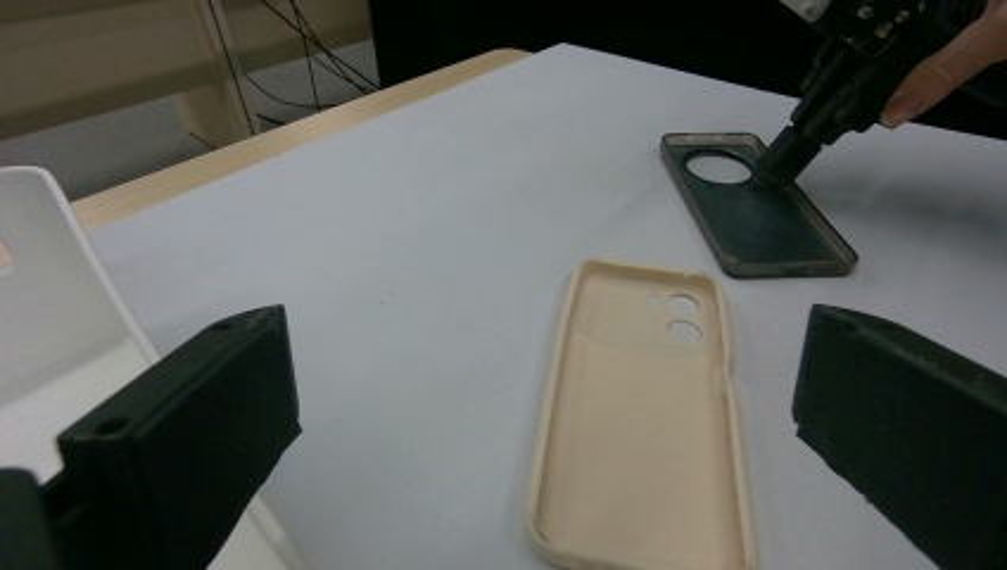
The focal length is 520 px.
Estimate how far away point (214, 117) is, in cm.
167.0
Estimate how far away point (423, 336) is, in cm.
27.5
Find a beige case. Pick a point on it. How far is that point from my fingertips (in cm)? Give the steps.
Where the fingertips would meet: at (550, 314), depth ≈ 11.2 cm
Beige case: at (647, 414), depth ≈ 23.7 cm
Forward = object depth - fingertip depth = 23.7 - 11.2 = 12.5 cm
Right of the fingertips ≈ 5.7 cm
Down from the fingertips ≈ 5.3 cm
Total distance = sqrt(forward^2 + right^2 + down^2) = sqrt(12.5^2 + 5.7^2 + 5.3^2) = 14.7 cm
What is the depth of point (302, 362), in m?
0.260
